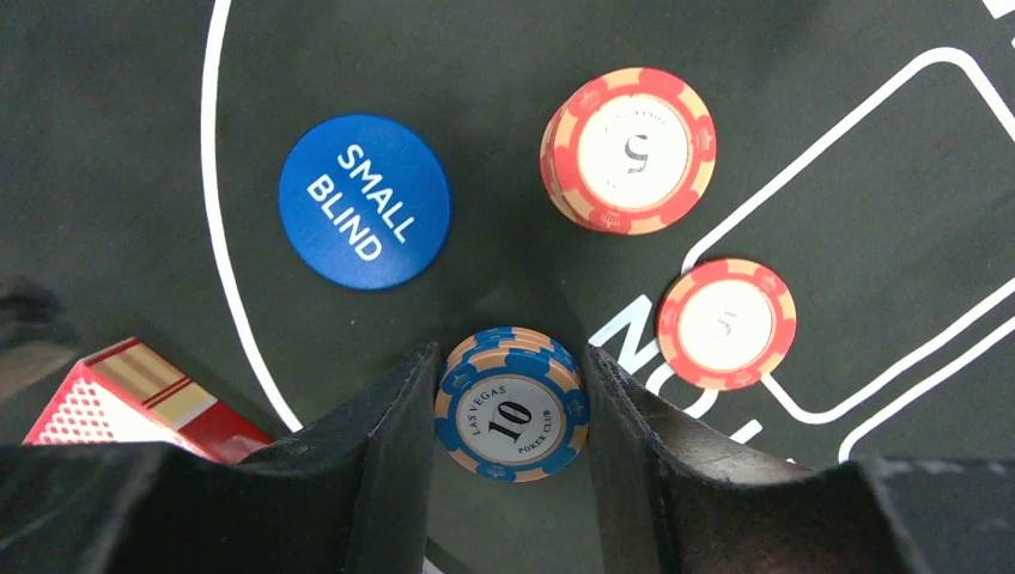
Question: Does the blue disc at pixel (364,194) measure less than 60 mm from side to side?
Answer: Yes.

